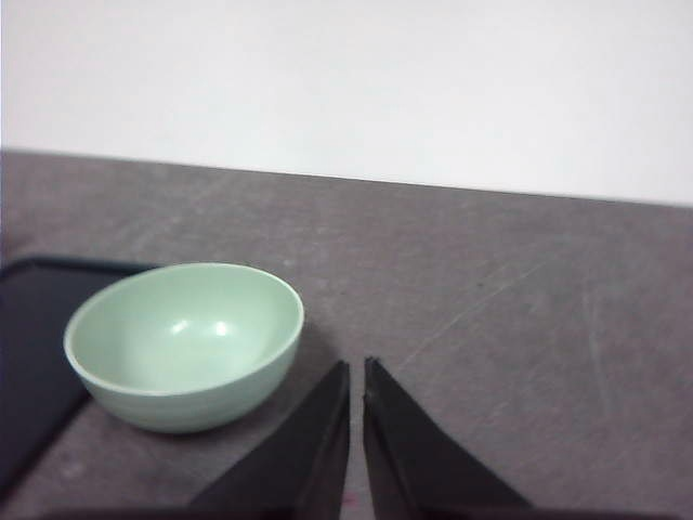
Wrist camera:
Tell which is farther away: point x=341, y=24 or the tray at x=26, y=348. Tell me briefly.
point x=341, y=24
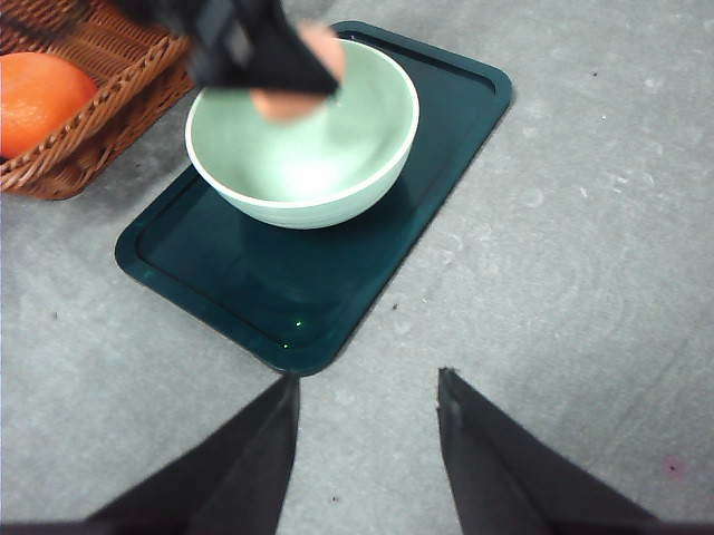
Tell which is farther away: the bowl at x=302, y=146 or point x=356, y=395. Tell me briefly.
the bowl at x=302, y=146
